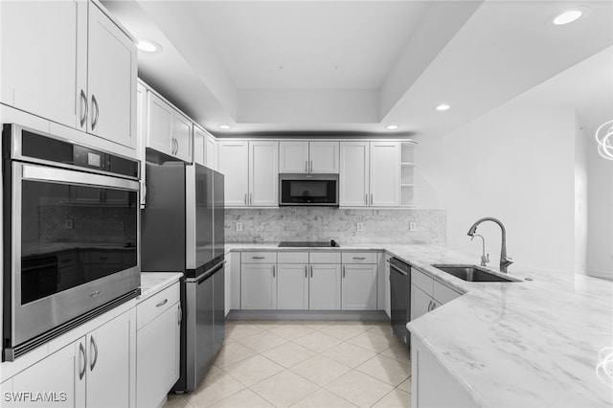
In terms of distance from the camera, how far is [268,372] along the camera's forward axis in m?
2.53

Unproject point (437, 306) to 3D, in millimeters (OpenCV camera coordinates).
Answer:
(987, 770, 2234)

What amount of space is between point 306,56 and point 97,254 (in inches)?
97.8

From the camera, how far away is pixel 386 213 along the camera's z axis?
4.32 m

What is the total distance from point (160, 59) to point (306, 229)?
2822 millimetres

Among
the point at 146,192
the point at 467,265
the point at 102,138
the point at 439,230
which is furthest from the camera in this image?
the point at 439,230

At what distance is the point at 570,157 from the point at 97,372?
6.02 m

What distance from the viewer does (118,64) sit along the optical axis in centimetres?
145

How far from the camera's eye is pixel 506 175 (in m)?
4.43

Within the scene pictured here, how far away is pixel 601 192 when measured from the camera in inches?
226

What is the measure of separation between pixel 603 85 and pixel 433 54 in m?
3.42

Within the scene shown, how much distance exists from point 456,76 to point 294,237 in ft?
9.35

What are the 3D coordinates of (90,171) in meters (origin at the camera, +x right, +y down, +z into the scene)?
(-0.88, -0.13, 1.21)

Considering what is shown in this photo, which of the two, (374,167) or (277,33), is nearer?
(277,33)

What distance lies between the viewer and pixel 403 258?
2984 mm

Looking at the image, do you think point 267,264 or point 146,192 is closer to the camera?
point 146,192

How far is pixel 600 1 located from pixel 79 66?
2373mm

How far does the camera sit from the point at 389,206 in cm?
402

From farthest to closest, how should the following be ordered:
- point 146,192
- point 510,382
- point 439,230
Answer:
point 439,230 > point 146,192 > point 510,382

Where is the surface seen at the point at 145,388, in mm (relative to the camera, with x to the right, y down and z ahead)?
(-923, 1054, 1691)

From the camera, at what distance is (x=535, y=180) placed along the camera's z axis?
14.6ft

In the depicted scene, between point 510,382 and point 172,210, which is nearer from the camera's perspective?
point 510,382

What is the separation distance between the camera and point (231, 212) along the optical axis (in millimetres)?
4324
